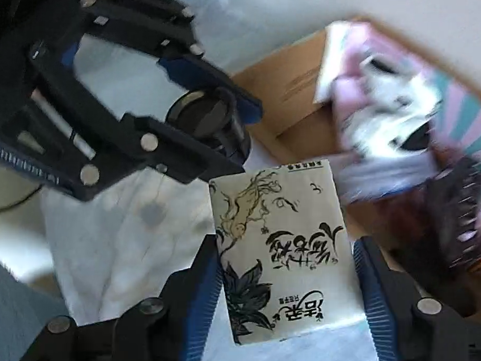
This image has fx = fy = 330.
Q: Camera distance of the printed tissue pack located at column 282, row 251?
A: That's 10.5 centimetres.
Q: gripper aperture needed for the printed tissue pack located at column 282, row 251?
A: 4.4 centimetres, roughly.
